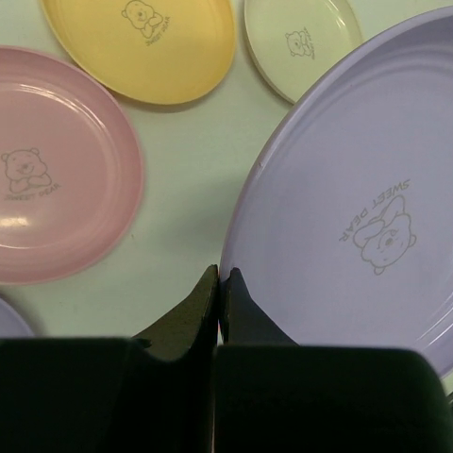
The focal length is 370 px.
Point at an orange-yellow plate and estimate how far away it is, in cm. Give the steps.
Location: (158, 51)
Edges: (68, 52), (233, 52)
Span in the image = 233 - 68 = 165 px
Actual span ≈ 18.0 cm
Distance = focal length · actual span / span in the image = 370 · 18.0 / 165 = 40.4 cm
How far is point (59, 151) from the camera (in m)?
0.338
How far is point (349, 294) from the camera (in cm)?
19.0
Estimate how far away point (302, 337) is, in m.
0.183
